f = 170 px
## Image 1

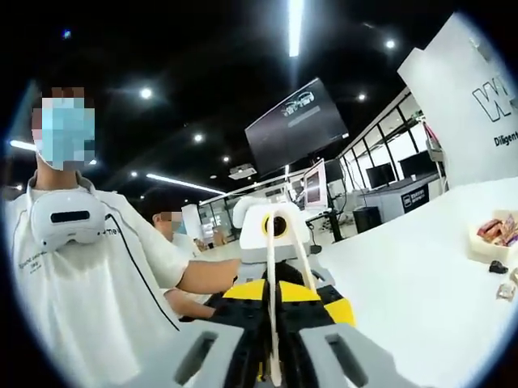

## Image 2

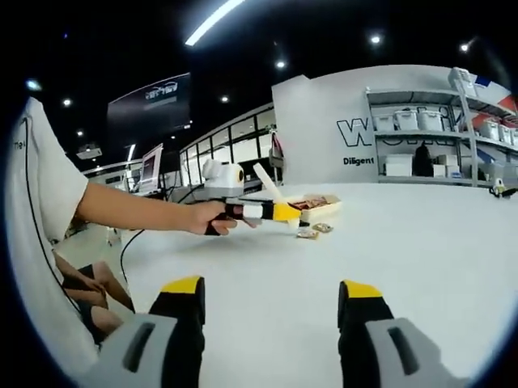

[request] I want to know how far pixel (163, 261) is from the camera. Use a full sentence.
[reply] Pixel (163, 261) is at a depth of 26 centimetres.
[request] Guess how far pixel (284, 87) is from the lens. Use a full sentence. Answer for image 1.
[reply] Pixel (284, 87) lies at roughly 223 centimetres from the camera.
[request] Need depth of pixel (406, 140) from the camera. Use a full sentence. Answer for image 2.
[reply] Along the camera's viewing axis, pixel (406, 140) is 173 centimetres out.
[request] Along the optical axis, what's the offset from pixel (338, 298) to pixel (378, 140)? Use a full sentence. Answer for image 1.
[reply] The front-to-back separation from pixel (338, 298) back to pixel (378, 140) is 332 centimetres.
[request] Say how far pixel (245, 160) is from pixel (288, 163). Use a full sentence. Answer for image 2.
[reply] Pixel (288, 163) lies at a distance from pixel (245, 160) of about 149 centimetres.
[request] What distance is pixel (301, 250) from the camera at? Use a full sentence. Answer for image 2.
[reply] From where the picture was taken, pixel (301, 250) is about 27 centimetres away.
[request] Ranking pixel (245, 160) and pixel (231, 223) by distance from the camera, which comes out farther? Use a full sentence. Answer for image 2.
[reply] Seen from the camera, of pixel (245, 160) and pixel (231, 223) the further one is pixel (245, 160).
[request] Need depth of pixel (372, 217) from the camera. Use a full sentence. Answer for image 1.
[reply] From where the picture was taken, pixel (372, 217) is about 208 centimetres away.
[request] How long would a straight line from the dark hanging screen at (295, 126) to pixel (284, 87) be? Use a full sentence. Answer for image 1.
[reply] Going straight from the dark hanging screen at (295, 126) to pixel (284, 87) covers 204 centimetres.
